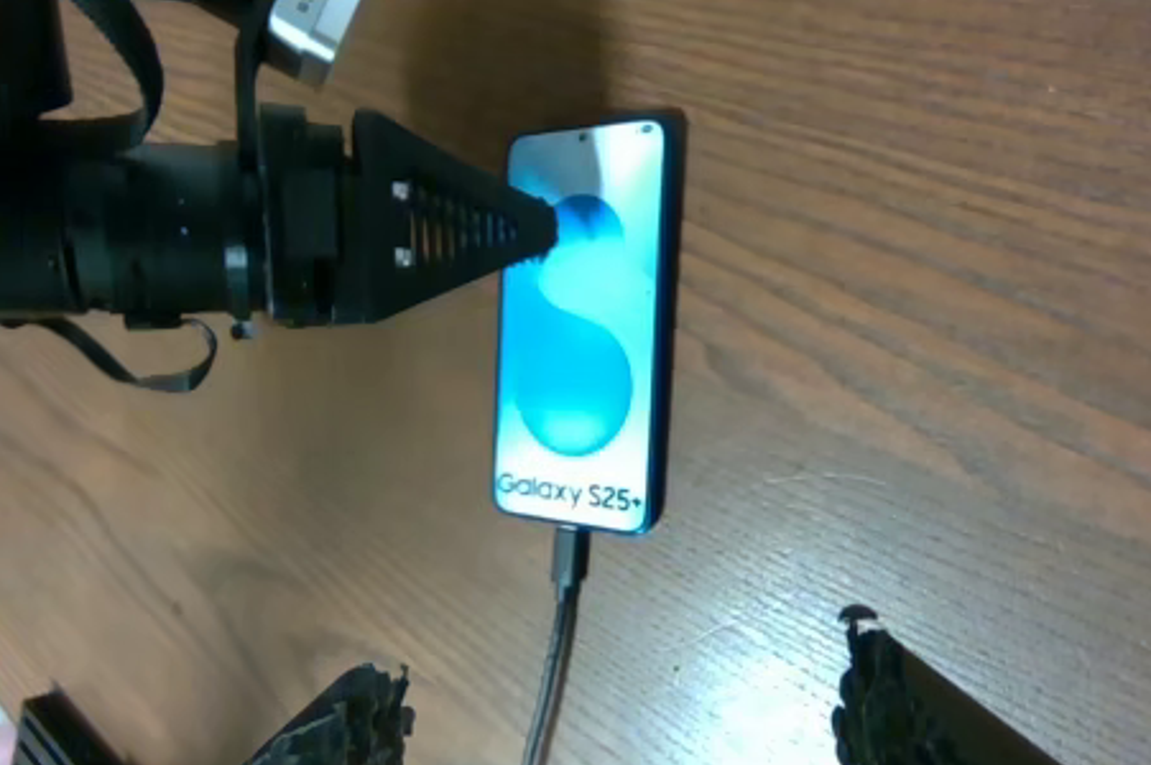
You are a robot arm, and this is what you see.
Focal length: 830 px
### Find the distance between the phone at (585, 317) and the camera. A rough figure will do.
0.32 m.

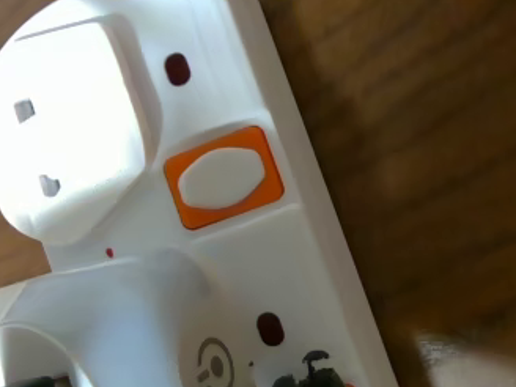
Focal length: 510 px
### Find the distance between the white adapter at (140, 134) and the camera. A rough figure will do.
0.10 m.

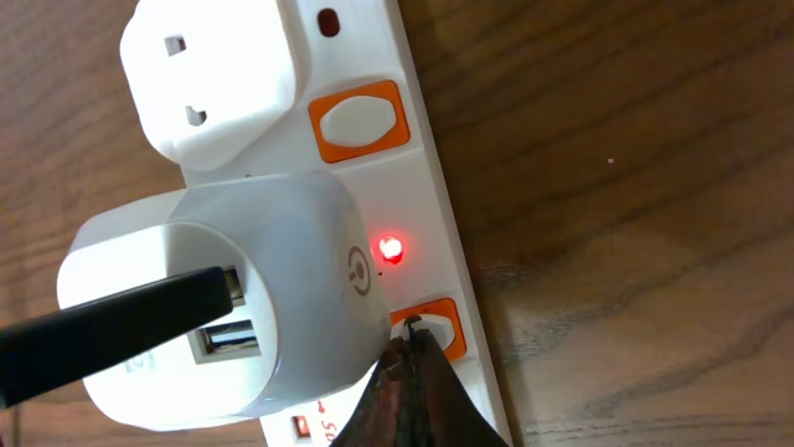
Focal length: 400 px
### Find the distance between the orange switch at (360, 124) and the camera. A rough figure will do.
0.10 m.

